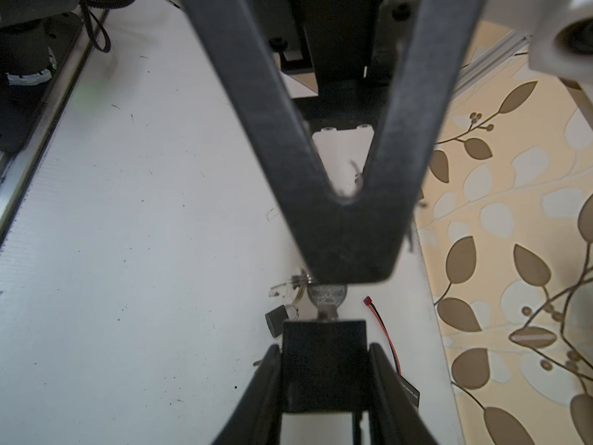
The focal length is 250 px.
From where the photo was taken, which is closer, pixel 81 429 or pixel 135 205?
pixel 81 429

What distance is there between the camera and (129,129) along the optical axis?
351 millimetres

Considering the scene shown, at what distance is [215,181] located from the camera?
1.281 ft

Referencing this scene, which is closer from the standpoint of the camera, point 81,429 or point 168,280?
point 81,429

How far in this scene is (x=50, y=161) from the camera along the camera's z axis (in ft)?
0.978

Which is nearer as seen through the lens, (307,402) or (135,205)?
(307,402)

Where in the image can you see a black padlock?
[276,321]

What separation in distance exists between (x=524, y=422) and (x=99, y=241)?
73.7cm

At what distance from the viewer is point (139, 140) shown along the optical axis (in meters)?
0.353

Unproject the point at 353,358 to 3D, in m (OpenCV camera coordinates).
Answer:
(0.021, 0.046, 0.089)

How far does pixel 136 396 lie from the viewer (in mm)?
268

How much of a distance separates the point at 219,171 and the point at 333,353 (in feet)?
1.166

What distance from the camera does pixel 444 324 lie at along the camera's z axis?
0.584 m

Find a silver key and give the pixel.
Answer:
(326,299)

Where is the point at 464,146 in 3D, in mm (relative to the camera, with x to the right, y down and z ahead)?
(452, -191, 618)

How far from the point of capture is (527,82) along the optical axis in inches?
20.19

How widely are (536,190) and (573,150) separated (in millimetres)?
92

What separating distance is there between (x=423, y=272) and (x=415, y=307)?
3.96 inches

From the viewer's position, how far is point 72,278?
10.82 inches
